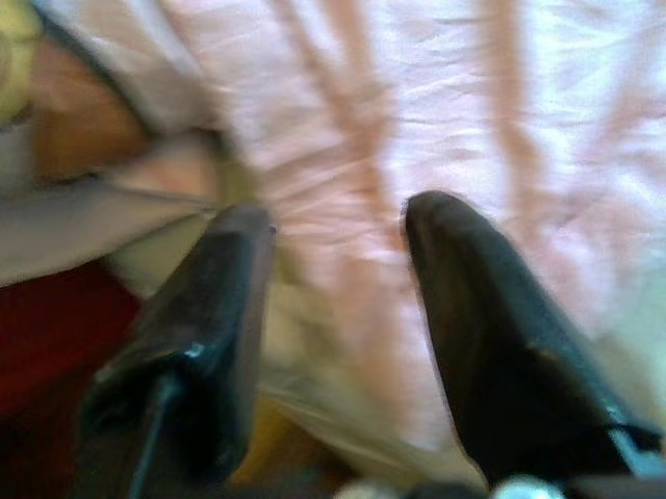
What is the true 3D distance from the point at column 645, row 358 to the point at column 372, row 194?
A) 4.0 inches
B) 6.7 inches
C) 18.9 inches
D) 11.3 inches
B)
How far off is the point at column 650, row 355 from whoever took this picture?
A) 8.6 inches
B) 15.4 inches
A)
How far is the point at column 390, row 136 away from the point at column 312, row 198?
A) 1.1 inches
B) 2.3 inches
B)
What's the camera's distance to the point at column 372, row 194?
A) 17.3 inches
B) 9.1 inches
B)
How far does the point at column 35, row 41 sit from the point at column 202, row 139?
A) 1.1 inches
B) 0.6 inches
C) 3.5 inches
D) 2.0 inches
C)
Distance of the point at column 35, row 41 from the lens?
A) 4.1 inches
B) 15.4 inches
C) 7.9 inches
C)
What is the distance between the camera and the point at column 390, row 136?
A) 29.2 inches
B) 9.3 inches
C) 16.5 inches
B)
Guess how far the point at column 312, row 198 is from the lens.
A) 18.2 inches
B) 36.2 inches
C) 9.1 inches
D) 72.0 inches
C)
